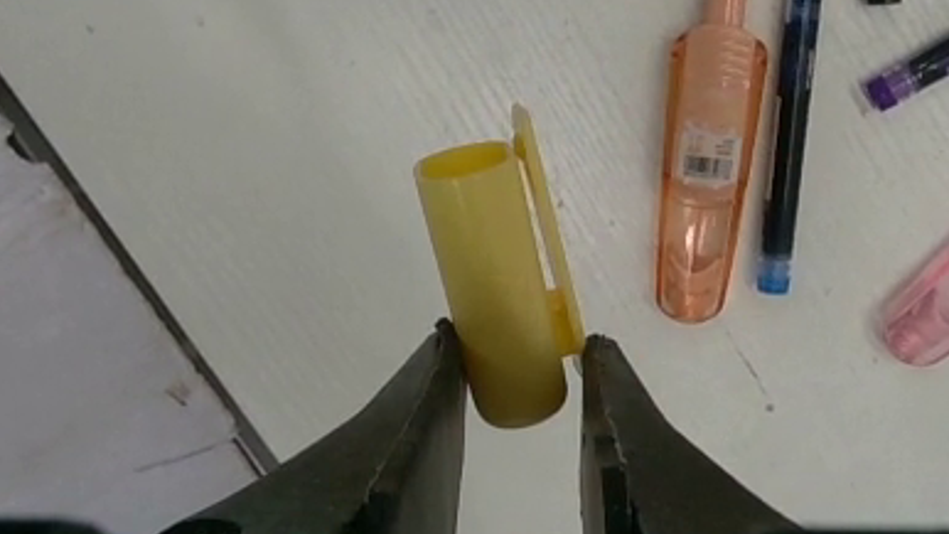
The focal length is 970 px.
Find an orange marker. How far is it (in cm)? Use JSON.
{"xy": [716, 62], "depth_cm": 26.4}
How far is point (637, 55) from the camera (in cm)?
28.0
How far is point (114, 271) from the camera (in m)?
0.32
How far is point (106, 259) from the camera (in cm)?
32.1
